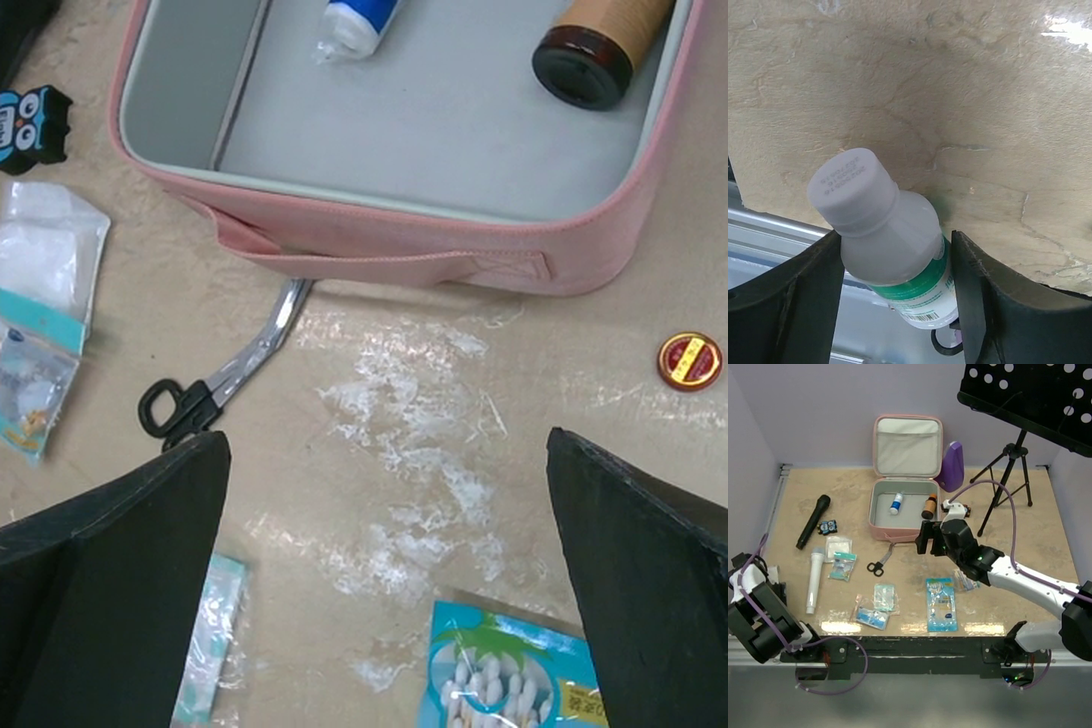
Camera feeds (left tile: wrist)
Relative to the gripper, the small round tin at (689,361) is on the right.
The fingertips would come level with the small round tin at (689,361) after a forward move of 8.8 centimeters.
